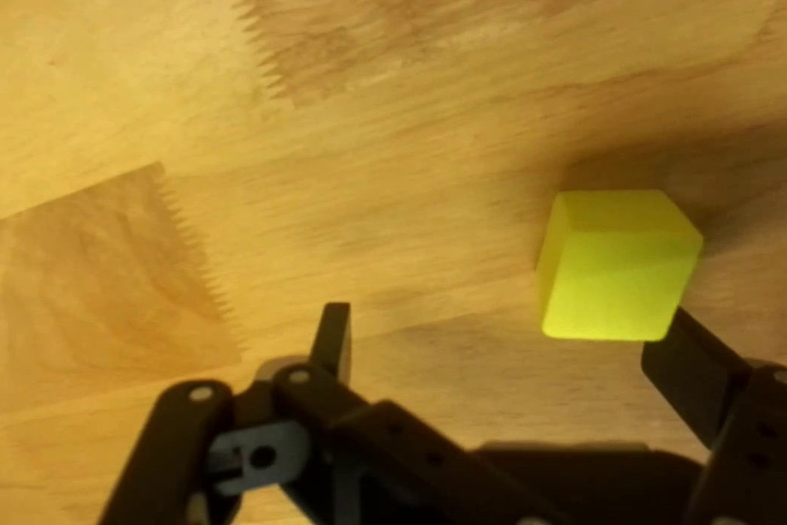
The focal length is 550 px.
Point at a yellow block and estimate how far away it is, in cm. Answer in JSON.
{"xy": [622, 241], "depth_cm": 12.8}
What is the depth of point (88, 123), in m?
0.18
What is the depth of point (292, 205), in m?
0.17
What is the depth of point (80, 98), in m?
0.17
